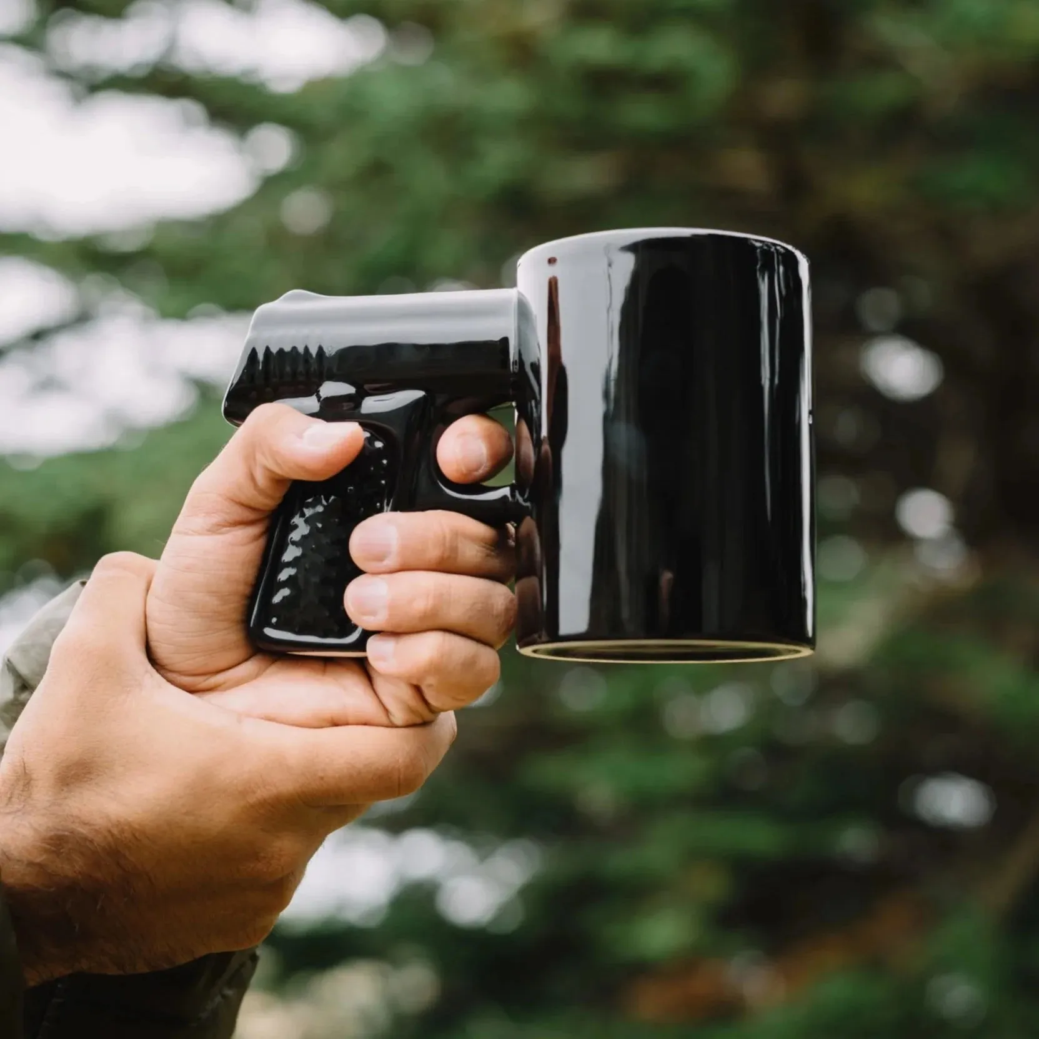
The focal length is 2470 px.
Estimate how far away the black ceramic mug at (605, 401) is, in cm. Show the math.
Edges: (223, 413), (813, 413)
Physical span ~ 14.2 cm
Span in the image = 813 - 223 = 590 px
Depth = focal length * physical span / span in the image = 2470 * 14.2 / 590 = 59.4 cm
